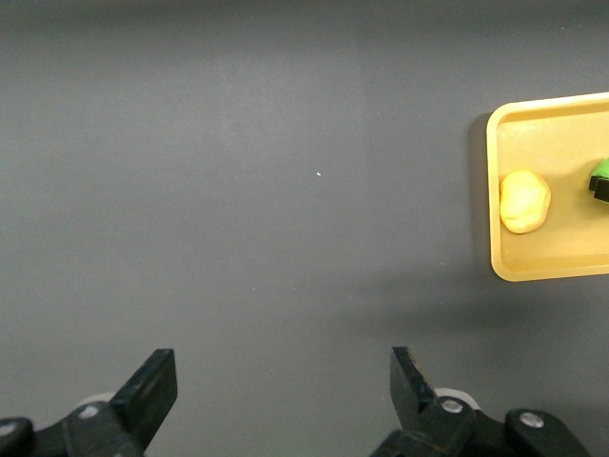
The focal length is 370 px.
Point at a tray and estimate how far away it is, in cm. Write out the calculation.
Location: (557, 137)
Edge pixels: (548, 100), (548, 278)
Span in pixels = 278 - 100 = 178 px
True span ≈ 26.2 cm
Distance from the camera = focal length * true span / span in pixels = 370 * 26.2 / 178 = 54.5 cm
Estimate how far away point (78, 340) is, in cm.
64.1
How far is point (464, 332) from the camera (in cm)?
60.4
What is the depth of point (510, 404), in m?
0.62
